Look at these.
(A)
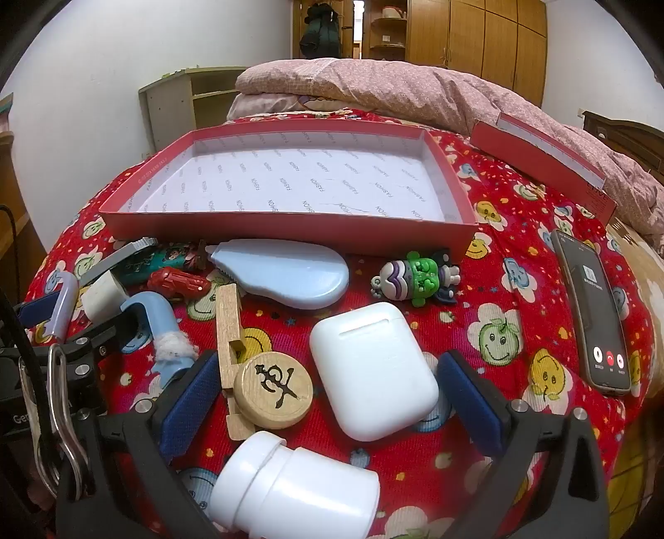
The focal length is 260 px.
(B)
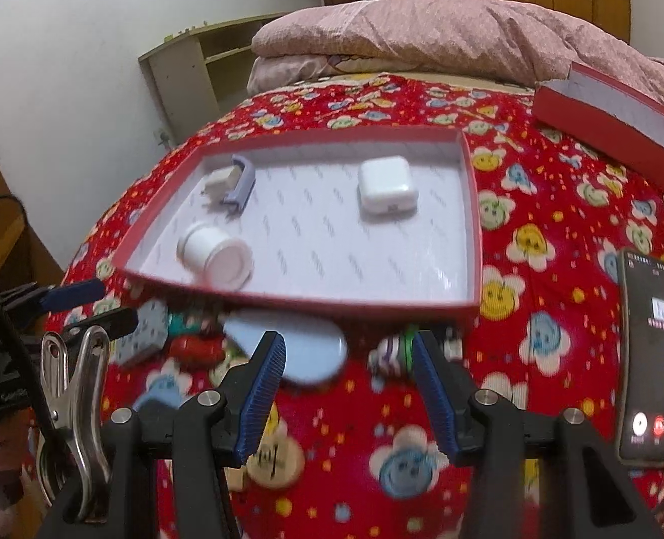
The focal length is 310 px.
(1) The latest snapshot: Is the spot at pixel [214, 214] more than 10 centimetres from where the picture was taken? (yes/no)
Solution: yes
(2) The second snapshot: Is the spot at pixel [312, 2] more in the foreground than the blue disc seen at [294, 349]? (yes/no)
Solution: no
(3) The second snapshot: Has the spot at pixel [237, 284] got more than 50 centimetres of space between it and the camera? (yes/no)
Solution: no
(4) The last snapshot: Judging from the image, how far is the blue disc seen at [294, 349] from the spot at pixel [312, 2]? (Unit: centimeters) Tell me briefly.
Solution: Looks like 336.8 centimetres.
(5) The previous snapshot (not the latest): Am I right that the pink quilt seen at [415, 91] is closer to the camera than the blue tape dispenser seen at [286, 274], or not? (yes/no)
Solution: no
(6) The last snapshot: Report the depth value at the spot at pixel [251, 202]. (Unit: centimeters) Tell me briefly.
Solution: Maybe 27.2 centimetres.
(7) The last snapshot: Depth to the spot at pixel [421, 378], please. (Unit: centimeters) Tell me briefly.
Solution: 9.8 centimetres, roughly.
